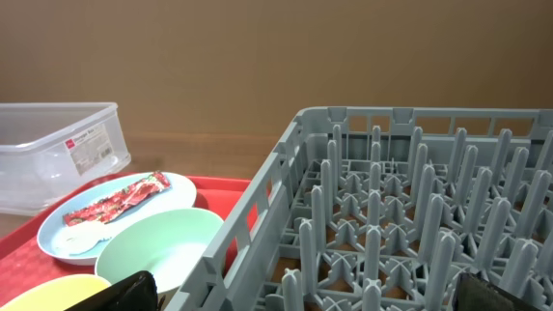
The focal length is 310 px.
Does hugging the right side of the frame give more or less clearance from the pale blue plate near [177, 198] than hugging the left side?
more

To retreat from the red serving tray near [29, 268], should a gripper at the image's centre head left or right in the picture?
right

